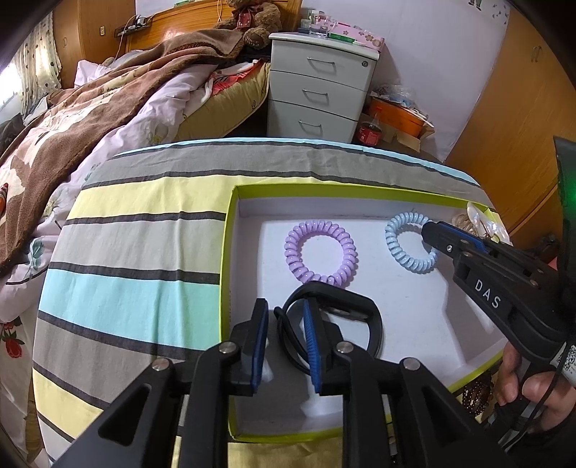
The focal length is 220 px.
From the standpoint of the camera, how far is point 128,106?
0.398 metres

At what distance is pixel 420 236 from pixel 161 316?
218mm

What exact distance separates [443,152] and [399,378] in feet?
4.940

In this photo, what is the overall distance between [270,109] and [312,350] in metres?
0.979

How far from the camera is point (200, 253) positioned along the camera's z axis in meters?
0.149

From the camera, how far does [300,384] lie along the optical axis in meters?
0.111

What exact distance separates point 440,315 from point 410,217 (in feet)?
0.291

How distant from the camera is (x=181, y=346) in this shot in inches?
4.56

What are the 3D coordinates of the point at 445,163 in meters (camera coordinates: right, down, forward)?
(1.012, -0.527, 1.047)

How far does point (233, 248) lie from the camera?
5.28 inches

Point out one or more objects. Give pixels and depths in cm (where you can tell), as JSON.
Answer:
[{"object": "purple spiral hair tie", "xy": [321, 253]}, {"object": "brown blanket", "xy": [90, 119]}, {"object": "striped cloth", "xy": [144, 230], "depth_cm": 15.5}, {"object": "cola bottle", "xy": [371, 131], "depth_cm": 83.5}, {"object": "black band", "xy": [360, 313]}, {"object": "light blue spiral hair tie", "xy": [407, 245]}]

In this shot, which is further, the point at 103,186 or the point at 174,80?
the point at 174,80

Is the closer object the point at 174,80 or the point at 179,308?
the point at 179,308

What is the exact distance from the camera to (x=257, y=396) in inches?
4.15

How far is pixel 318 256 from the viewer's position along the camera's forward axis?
15.5cm

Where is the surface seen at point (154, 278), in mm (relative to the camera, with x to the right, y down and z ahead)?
(-92, 21, 136)

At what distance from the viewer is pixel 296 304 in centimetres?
13.6
